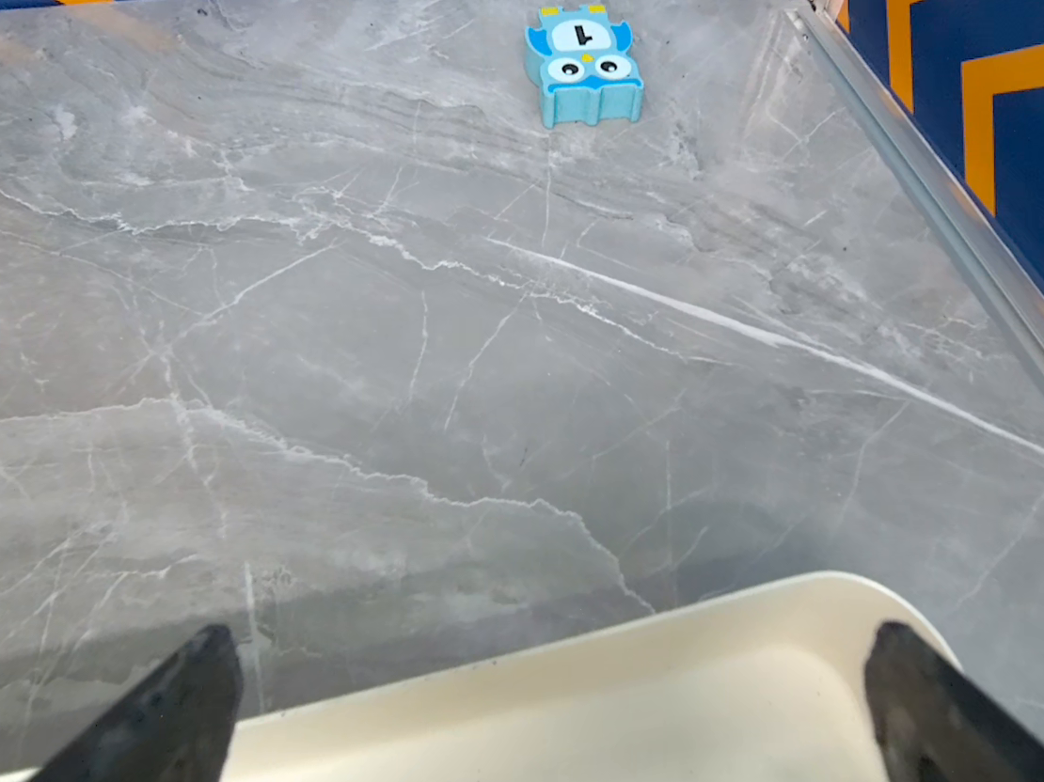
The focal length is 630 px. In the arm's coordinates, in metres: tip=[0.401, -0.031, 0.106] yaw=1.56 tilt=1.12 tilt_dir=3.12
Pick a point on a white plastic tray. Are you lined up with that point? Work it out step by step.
White plastic tray: at (670, 742)
Going straight down, the gripper lands at: (546, 727)
Error right in the picture ≈ 0.033 m
Error up in the picture ≈ -0.003 m
Picture right, in the arm's axes = (cos(yaw), sin(yaw)) = (cos(1.56), sin(1.56)) = (0.011, 1.000)
Picture up, in the arm's axes = (-sin(yaw), cos(yaw)) = (-1.000, 0.011)
Move = error right × picture right + error up × picture up = 0.033 × (0.011, 1.000) + (-0.003) × (-1.000, 0.011) = (0.003, 0.033) m
Target = tip + move = (0.401, -0.031) + (0.003, 0.033) = (0.404, 0.002) m
Distance to move = √(0.003² + 0.033²) = 0.033 m
Lined up (within 0.02 m)? 0.033 ≥ 0.02, so no
